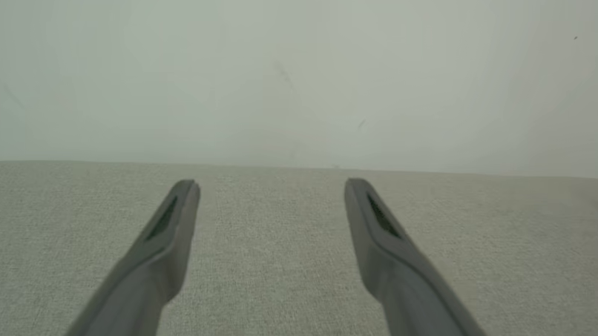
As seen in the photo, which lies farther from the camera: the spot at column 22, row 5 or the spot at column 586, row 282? spot at column 22, row 5
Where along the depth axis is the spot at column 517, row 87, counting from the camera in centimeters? 73.3
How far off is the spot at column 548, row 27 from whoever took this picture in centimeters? 69.5
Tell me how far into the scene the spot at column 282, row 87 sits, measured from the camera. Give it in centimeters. 62.1
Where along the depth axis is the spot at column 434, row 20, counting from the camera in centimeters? 63.8
